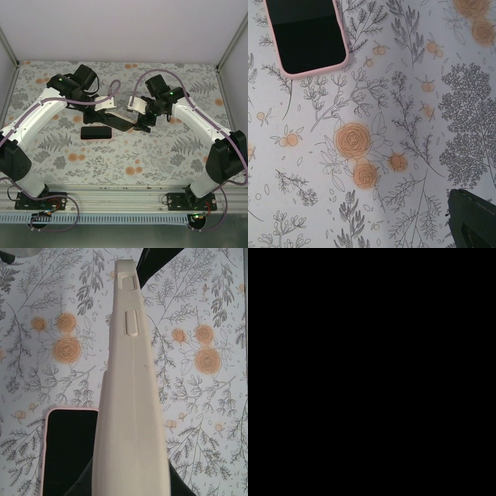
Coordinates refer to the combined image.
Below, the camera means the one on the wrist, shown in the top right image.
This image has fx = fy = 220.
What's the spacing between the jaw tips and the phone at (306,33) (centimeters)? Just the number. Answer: 19.5
